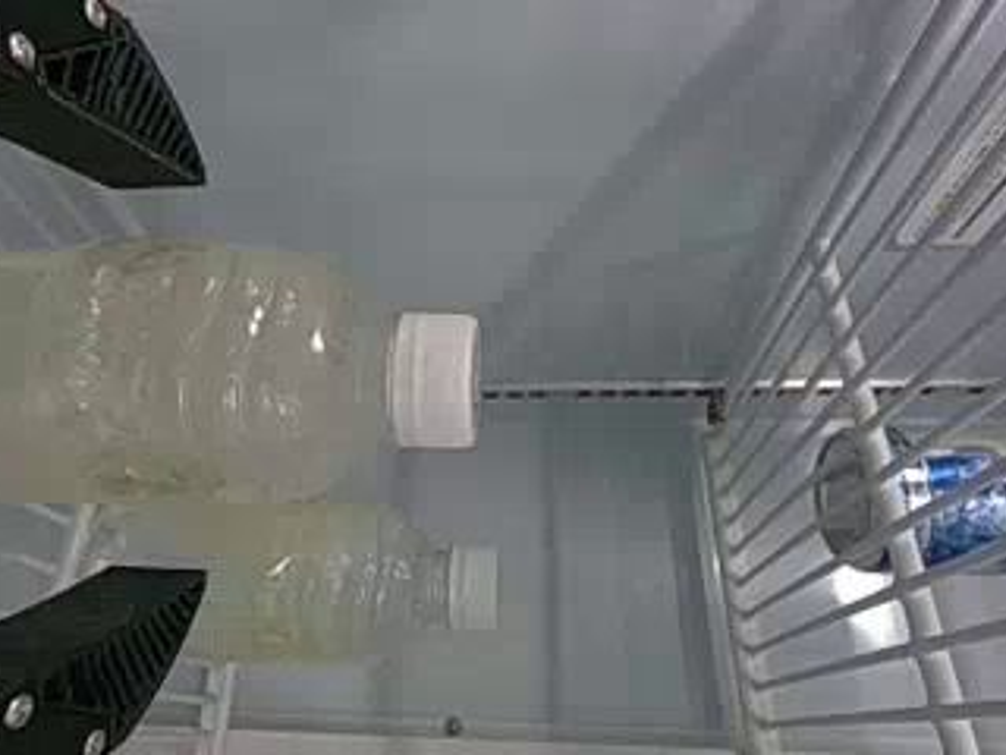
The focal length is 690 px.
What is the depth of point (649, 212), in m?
0.28
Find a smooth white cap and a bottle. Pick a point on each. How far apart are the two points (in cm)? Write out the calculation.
Smooth white cap: pixel (432, 369), depth: about 14.3 cm
Bottle: pixel (133, 369), depth: about 13.3 cm
Offset in the image plane: about 5.8 cm
Depth offset = 14.3 - 13.3 = 1.0 cm
Total distance = sqrt(offset in the image plane^2 + depth offset^2) = sqrt(5.8^2 + 1.0^2) = 5.9 cm
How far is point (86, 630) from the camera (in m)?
0.13
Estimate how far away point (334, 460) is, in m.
0.15
